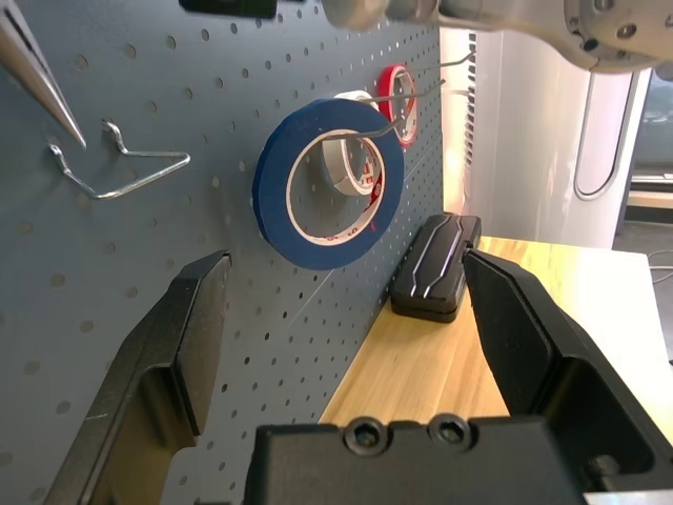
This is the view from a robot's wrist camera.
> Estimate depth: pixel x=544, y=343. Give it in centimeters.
8.7 cm.
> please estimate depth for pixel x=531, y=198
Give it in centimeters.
87.8 cm.
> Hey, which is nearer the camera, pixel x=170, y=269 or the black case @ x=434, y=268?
Pixel x=170, y=269.
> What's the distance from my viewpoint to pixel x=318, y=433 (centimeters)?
6.5 cm.
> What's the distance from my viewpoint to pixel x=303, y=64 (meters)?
0.281 m.
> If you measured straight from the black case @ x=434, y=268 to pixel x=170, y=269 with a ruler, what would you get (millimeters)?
340 mm.
